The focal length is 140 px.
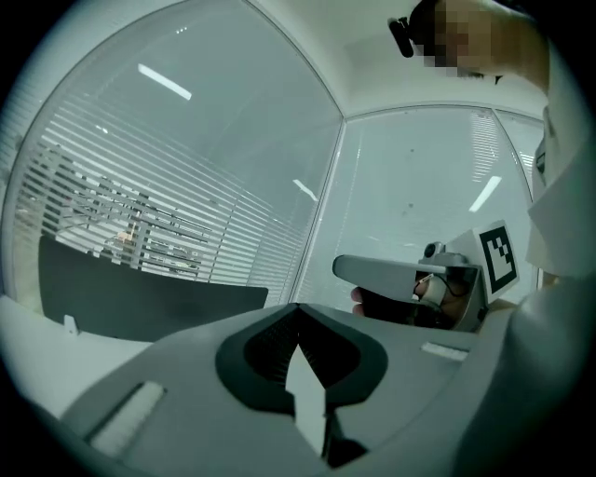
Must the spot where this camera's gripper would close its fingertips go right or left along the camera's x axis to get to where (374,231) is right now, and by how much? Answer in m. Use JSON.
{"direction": "right", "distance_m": 0.323}

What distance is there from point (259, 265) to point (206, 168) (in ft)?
1.287

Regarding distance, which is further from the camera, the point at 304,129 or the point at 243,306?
the point at 304,129

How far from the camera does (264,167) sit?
0.494 m

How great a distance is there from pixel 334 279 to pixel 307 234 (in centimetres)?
26.8

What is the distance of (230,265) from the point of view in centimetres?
45.6

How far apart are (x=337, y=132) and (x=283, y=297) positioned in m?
1.099

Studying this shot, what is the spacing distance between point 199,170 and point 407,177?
80.8 centimetres

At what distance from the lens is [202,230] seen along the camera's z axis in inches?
14.71

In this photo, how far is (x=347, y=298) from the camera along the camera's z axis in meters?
0.555

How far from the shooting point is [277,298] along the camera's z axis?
0.641m

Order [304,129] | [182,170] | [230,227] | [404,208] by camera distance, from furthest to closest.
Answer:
[304,129] → [404,208] → [230,227] → [182,170]

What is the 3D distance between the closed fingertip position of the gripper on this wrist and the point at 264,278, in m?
0.503

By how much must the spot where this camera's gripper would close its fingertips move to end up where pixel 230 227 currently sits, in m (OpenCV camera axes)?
(-0.234, -0.081, 0.331)

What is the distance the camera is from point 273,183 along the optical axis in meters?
0.540

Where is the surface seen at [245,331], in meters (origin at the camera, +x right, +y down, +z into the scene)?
(-0.028, 0.051, 0.064)

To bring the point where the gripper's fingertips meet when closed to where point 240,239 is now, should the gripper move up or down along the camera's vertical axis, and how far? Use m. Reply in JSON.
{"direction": "up", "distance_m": 0.040}

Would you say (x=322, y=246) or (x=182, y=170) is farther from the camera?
(x=322, y=246)

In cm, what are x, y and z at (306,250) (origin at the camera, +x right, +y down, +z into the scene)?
(4.4, 7.3, 72.9)

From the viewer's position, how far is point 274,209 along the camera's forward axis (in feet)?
1.848

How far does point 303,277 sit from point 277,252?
212mm

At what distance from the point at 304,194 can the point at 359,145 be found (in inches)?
18.75

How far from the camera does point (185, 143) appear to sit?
0.943ft

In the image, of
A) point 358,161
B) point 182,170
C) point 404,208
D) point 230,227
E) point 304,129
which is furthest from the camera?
point 358,161

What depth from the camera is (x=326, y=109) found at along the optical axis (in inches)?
28.01

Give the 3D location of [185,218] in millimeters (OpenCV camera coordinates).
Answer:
(-317, -50, 332)

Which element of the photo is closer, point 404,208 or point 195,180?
point 195,180
